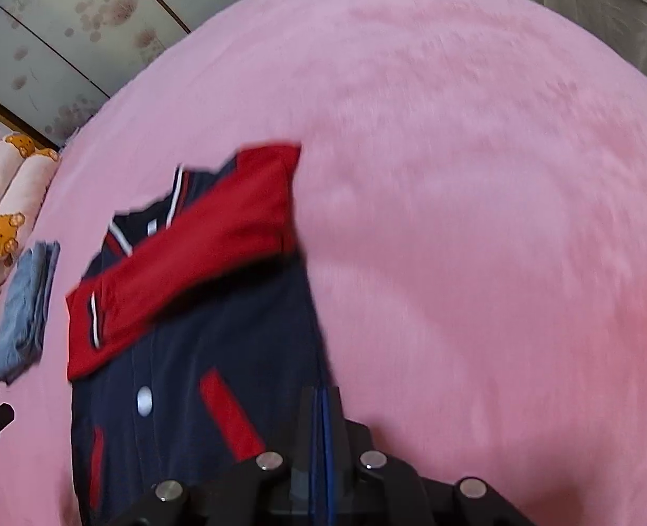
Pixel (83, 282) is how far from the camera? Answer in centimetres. 32.9 cm.
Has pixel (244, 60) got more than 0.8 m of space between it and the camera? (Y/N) N.
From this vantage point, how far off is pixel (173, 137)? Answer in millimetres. 436 mm.
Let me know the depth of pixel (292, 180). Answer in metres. 0.255 m.
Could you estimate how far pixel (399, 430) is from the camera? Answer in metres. 0.142 m.
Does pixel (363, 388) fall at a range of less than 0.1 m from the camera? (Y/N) N.
